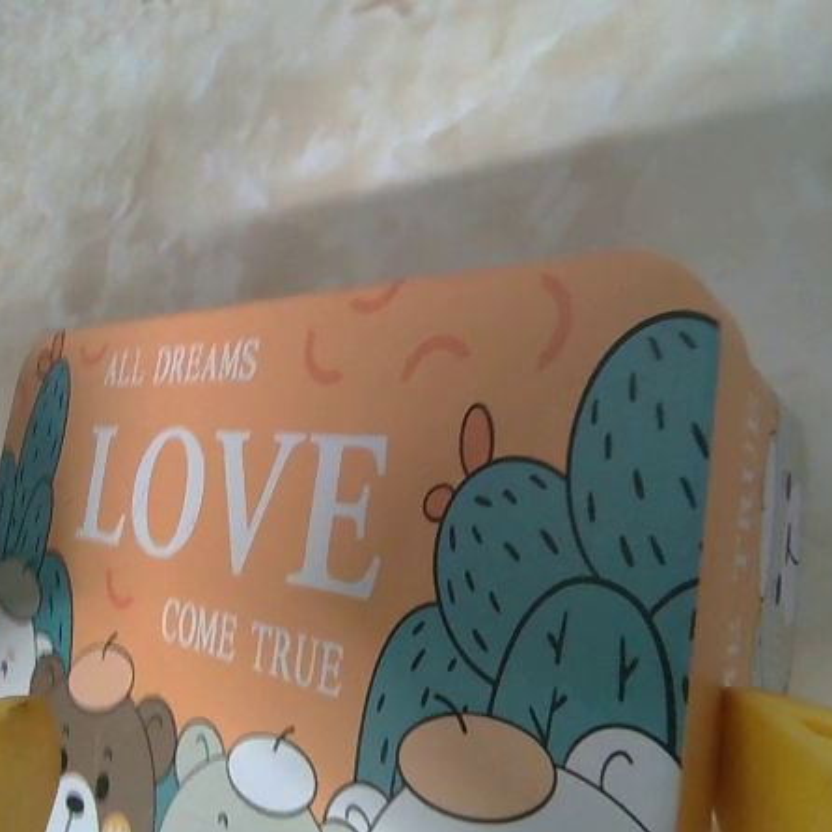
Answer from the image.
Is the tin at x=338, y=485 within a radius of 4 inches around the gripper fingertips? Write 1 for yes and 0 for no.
1
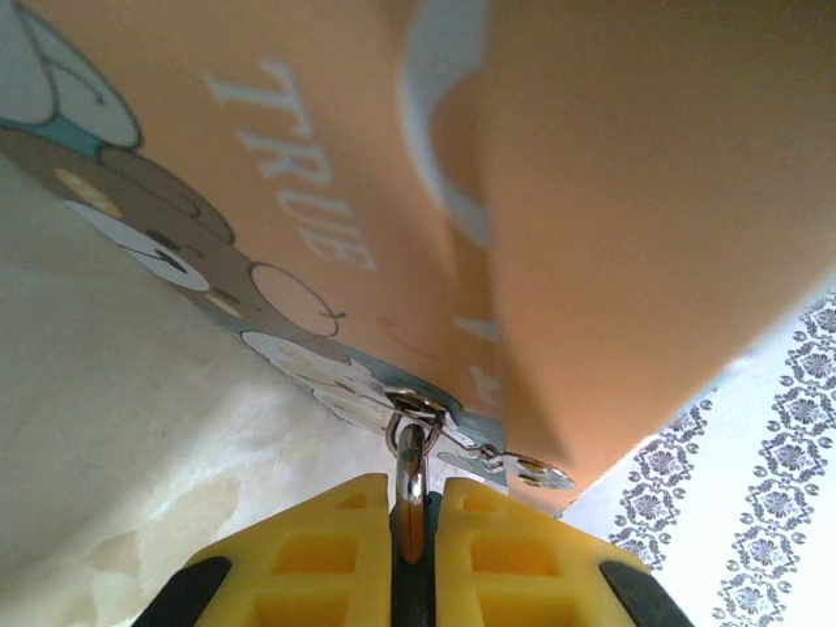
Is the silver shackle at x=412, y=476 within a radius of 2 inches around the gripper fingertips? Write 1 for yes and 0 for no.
1
